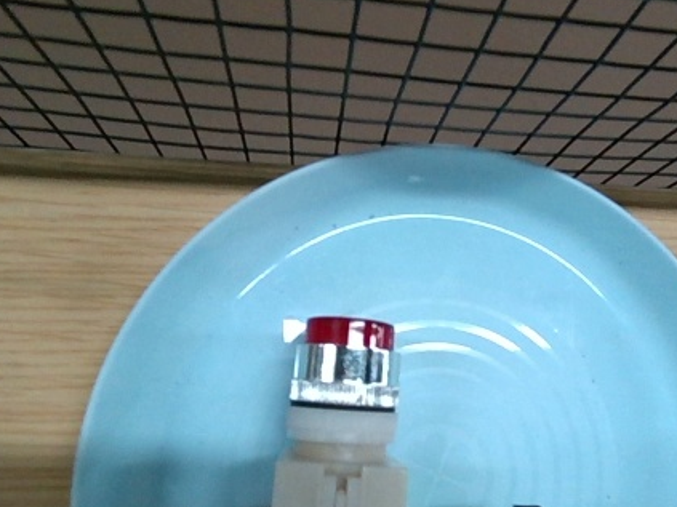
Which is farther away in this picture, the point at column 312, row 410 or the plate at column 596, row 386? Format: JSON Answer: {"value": "plate at column 596, row 386"}
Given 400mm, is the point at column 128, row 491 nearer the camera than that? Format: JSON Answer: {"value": true}
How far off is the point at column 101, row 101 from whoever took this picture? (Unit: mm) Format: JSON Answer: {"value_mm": 338}
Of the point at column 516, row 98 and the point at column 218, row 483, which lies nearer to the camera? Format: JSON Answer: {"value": "point at column 218, row 483"}
